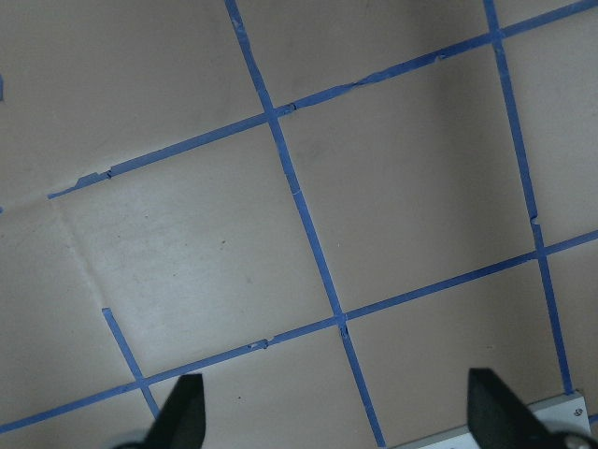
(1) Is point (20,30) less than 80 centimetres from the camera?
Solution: Yes
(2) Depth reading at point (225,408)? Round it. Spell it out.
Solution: Fifty-two centimetres
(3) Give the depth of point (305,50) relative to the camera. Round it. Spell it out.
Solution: Forty-three centimetres
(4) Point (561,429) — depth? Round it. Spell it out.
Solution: Fifty-four centimetres
